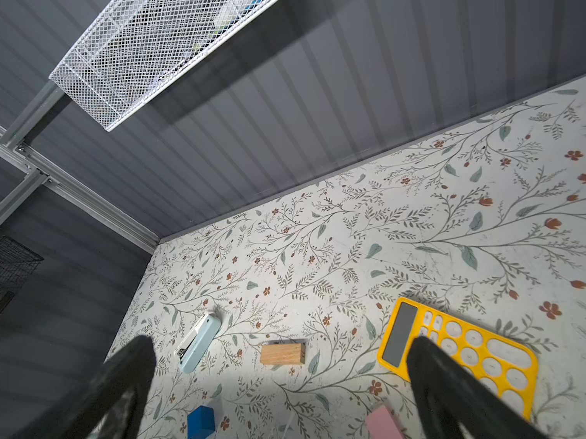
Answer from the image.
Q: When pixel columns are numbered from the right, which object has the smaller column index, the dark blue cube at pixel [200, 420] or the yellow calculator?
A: The yellow calculator
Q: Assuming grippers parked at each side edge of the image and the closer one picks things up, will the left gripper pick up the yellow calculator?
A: No
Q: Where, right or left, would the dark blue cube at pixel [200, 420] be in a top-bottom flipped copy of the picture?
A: Left
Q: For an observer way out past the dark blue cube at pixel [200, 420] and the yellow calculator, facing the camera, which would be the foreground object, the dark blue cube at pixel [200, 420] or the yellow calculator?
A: The dark blue cube
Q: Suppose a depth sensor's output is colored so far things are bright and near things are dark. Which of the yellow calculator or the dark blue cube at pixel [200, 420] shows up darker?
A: The yellow calculator
